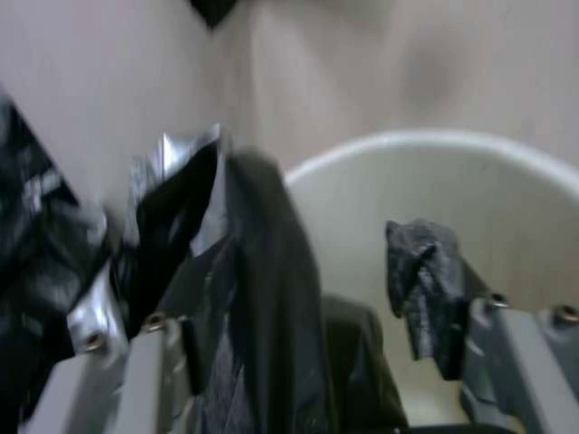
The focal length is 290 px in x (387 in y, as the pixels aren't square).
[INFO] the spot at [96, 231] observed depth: 21.4 in
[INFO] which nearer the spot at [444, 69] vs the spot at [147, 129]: the spot at [444, 69]
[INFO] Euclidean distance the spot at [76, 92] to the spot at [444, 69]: 23.1 in
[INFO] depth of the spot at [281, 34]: 15.6 in
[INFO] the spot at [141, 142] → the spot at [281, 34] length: 12.0 in
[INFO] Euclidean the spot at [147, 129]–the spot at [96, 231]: 6.9 in
